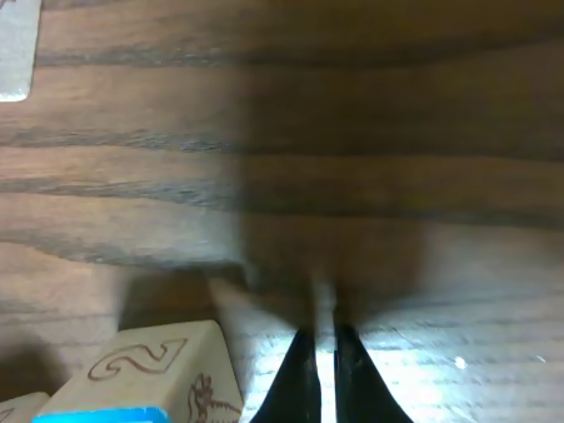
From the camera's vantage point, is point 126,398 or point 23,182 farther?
point 23,182

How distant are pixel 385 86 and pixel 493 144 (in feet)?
0.083

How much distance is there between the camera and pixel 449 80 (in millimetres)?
79

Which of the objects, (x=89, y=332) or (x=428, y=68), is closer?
(x=428, y=68)

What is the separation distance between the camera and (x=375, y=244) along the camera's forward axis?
0.091 metres

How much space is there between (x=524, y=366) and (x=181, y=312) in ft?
0.279

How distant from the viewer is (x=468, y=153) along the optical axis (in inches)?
3.23

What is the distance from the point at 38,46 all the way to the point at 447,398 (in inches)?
4.96

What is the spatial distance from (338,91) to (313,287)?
0.147ft

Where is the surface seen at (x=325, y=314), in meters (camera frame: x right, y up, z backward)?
(0.011, -0.025, -0.098)

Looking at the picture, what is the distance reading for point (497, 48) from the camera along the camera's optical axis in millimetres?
76

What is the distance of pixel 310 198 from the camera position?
0.091m

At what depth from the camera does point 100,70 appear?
92mm

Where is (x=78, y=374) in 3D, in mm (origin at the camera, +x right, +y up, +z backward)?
(-44, -35, -91)

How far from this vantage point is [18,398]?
121mm

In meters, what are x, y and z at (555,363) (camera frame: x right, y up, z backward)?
(0.065, -0.036, -0.091)

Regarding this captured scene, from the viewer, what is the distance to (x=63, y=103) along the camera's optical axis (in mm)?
96

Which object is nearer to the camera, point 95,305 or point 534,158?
point 534,158

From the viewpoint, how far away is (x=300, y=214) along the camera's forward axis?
0.092 meters

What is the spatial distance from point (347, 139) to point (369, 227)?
2.0 centimetres

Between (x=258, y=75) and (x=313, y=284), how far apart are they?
0.049 metres
